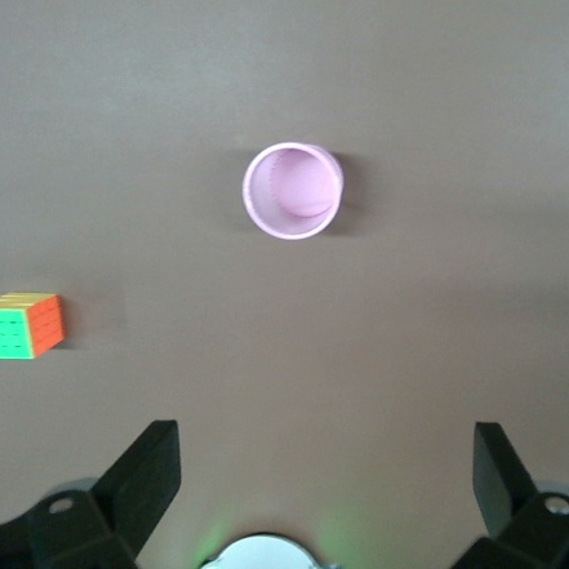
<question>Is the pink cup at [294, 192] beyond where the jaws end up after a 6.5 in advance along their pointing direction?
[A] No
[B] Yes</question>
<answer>B</answer>
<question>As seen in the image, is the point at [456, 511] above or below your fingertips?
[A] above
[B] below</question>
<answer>B</answer>
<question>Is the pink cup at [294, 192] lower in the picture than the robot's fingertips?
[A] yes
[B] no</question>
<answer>B</answer>
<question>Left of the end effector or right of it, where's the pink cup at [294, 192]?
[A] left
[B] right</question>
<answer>A</answer>
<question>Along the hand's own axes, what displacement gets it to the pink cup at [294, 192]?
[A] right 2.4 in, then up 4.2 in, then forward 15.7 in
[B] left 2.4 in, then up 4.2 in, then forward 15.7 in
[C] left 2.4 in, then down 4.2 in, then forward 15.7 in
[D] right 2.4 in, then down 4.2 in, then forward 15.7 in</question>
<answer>B</answer>
